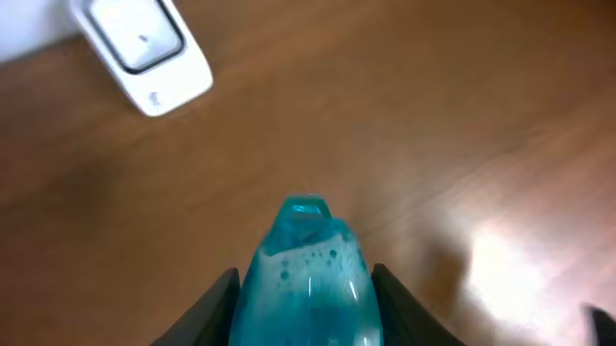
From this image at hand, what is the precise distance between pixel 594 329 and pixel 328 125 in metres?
0.344

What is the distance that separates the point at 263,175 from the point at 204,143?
0.084 m

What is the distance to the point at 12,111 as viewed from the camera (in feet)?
1.173

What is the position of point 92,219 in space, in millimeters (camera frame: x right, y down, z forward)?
(-250, 53, 357)

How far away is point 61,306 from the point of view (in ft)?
1.110

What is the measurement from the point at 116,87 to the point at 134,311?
0.880 ft

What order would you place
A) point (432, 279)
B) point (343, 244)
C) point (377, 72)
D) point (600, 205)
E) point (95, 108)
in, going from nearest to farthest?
point (343, 244)
point (95, 108)
point (432, 279)
point (377, 72)
point (600, 205)

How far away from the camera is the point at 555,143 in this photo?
0.502m

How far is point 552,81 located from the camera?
52.0 cm

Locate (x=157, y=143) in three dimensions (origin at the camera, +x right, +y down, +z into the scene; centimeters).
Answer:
(-18.7, -3.7, 38.3)

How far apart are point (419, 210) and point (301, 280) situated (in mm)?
395

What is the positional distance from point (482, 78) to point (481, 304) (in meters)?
0.341

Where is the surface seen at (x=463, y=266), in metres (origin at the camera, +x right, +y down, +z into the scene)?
(0.216, 0.131, 0.437)

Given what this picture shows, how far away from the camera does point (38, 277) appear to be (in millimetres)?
339

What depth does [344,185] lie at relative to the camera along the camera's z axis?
42.0 cm

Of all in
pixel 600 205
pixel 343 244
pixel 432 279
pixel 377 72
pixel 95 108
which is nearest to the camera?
pixel 343 244

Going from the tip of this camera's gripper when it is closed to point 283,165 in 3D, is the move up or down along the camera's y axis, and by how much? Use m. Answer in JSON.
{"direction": "up", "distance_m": 0.044}

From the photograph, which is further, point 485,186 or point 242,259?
point 485,186

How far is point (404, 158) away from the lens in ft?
1.456

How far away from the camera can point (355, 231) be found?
1.360 feet

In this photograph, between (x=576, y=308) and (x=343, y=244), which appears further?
(x=576, y=308)

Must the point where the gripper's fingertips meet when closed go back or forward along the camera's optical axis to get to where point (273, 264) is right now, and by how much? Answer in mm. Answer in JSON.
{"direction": "back", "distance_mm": 18}

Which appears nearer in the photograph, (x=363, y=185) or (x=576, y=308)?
(x=363, y=185)

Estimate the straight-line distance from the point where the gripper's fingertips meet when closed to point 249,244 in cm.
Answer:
30.5

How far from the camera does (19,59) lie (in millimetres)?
367

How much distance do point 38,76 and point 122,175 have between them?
0.507 ft

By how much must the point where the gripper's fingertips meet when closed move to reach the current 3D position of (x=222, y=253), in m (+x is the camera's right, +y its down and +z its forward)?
(-0.104, 0.063, 0.283)
